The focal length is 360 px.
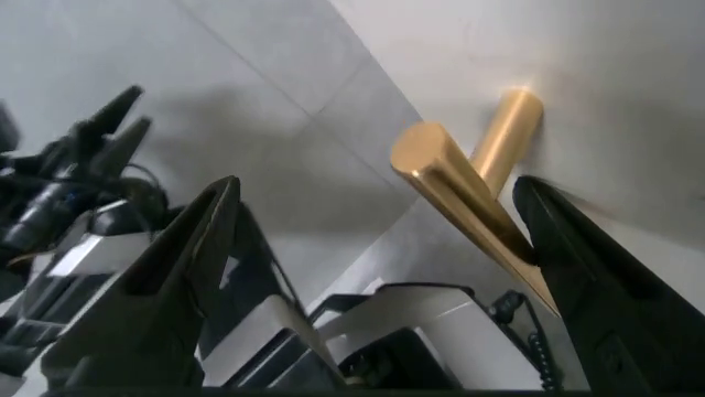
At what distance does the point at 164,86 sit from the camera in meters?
0.598

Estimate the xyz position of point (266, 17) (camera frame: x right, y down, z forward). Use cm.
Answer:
(-13.9, -29.7, 59.3)

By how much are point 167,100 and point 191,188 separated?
0.178 metres

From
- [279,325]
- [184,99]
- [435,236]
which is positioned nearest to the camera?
[279,325]

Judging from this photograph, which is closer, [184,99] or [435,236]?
[184,99]

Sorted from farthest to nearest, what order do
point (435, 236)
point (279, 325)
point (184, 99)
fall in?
point (435, 236)
point (184, 99)
point (279, 325)

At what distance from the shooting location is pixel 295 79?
67.2 centimetres

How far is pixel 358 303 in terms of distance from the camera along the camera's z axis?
2.649ft

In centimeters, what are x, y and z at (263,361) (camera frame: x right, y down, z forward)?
(-10.5, 19.9, 44.0)

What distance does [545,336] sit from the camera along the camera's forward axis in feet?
2.077

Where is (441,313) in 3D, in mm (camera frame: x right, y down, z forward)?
(173, 221, 689)

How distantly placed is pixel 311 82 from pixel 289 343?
18.30 inches

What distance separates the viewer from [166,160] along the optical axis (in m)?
0.668

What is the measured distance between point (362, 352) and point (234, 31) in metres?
0.643

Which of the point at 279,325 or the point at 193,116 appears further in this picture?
the point at 193,116

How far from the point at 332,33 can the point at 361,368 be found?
639 mm

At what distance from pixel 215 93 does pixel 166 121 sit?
97 mm

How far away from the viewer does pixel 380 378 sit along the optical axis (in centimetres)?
69.2

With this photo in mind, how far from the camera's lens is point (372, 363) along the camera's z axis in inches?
28.22

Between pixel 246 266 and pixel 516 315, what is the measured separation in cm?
49.7

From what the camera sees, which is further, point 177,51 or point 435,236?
point 435,236

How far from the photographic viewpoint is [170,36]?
1.842ft

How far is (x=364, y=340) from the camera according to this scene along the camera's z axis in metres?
0.754
